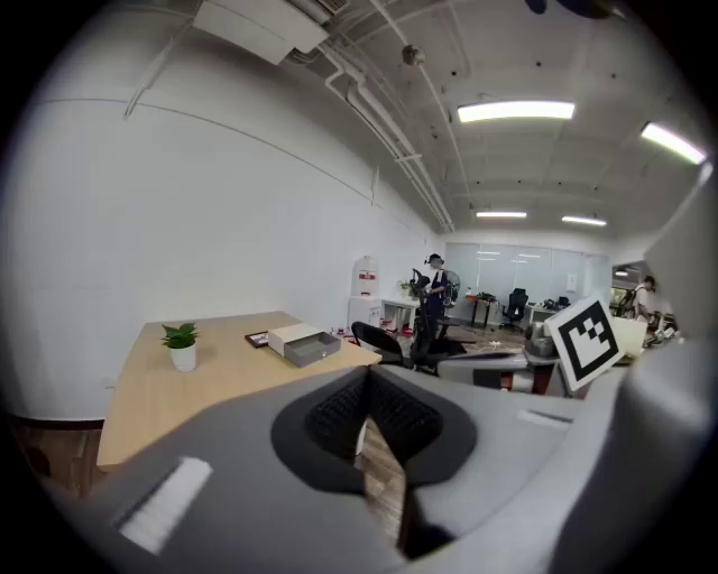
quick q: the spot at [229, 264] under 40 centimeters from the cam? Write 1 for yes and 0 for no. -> 0
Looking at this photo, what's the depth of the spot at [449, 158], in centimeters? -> 276.5 centimeters
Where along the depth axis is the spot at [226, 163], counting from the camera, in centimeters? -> 84.2 centimeters
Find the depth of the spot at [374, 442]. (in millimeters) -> 947 millimeters
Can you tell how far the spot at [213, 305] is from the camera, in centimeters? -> 93.4 centimeters
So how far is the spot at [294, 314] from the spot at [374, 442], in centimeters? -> 122.2 centimeters
